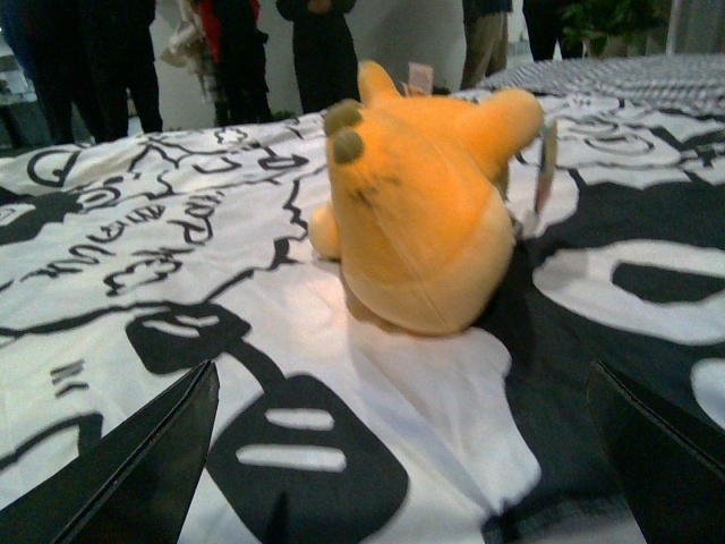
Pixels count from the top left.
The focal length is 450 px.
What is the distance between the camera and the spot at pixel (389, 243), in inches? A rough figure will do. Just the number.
9
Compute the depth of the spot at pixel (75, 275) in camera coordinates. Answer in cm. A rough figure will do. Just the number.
38
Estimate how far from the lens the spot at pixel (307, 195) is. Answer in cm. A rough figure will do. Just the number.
53
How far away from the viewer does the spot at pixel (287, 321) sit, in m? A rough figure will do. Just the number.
0.28
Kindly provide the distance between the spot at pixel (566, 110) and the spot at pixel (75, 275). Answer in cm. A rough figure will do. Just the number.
82
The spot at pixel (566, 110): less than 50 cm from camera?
No
